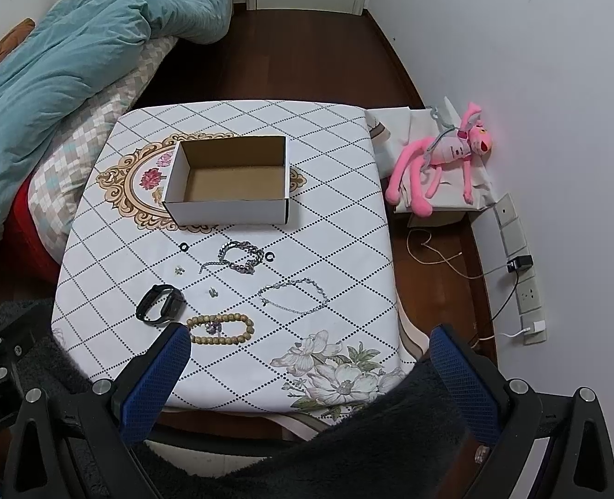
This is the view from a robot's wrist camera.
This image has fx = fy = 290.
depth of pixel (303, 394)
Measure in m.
0.342
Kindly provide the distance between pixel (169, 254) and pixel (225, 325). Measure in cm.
14.1
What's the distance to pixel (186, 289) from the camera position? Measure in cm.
38.6
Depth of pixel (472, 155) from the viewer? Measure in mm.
776
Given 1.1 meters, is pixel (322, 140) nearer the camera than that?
Yes.
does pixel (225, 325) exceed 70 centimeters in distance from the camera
No.
